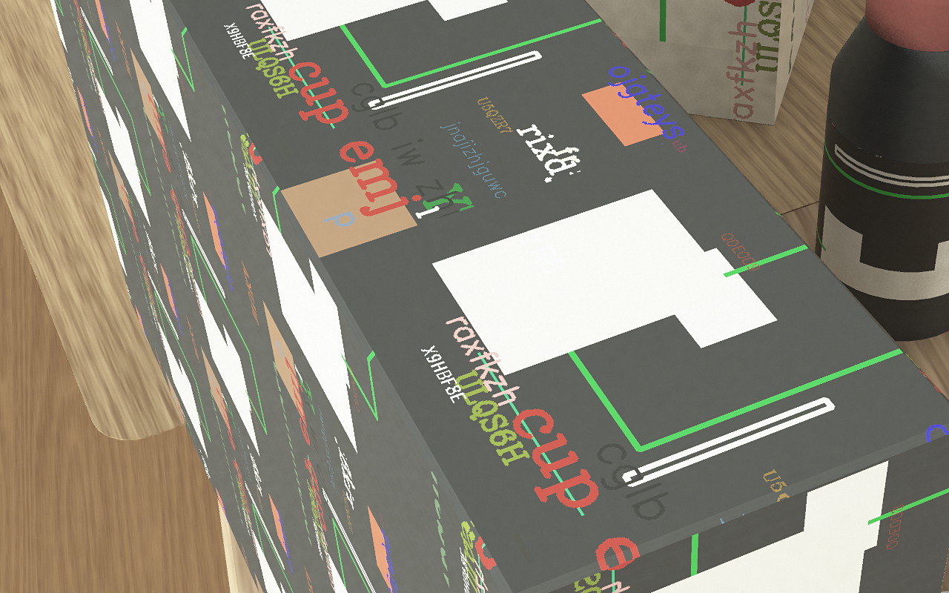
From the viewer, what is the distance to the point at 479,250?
0.213m

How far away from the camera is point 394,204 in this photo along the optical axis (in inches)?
8.70

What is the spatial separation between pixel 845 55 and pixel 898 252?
0.052 metres

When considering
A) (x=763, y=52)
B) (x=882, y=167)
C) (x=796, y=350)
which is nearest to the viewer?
(x=796, y=350)

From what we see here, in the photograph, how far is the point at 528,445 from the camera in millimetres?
190

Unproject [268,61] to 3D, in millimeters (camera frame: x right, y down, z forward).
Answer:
(-28, -33, 245)

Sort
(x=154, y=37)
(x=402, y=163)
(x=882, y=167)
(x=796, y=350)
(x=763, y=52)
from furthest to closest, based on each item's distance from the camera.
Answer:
1. (x=763, y=52)
2. (x=882, y=167)
3. (x=154, y=37)
4. (x=402, y=163)
5. (x=796, y=350)

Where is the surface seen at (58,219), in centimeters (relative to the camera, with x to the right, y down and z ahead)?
(-12.4, -2.3, 52.9)

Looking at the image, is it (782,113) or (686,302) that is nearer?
(686,302)

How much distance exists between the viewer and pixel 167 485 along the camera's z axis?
1622 millimetres

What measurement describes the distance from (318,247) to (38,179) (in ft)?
1.145

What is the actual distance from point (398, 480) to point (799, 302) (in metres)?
0.051

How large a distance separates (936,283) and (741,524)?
29.0 cm

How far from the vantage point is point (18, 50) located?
596 mm

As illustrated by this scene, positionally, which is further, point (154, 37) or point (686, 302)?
point (154, 37)

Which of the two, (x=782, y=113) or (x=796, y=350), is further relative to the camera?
(x=782, y=113)

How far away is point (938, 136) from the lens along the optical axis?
423 mm

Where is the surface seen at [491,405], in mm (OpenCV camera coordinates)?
(2, 12, 194)

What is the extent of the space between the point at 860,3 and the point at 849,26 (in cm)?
1.4

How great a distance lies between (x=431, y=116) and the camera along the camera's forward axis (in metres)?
0.234

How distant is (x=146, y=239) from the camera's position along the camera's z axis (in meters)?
0.398

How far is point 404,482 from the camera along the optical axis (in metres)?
0.206

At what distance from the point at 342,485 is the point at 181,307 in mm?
135
